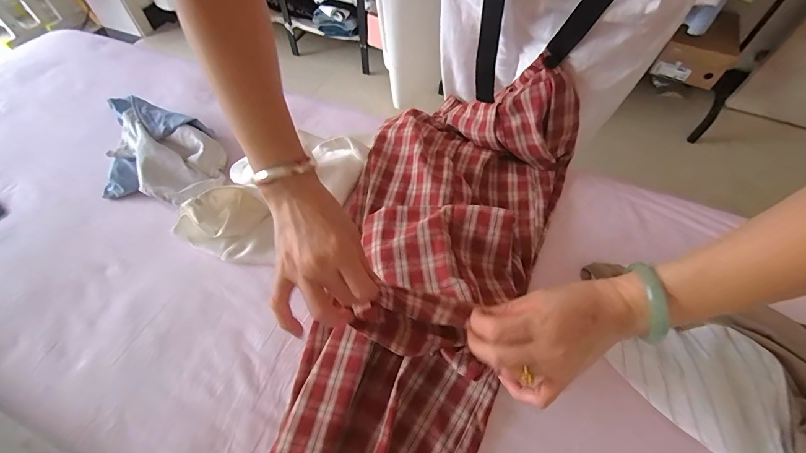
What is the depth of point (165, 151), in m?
0.592
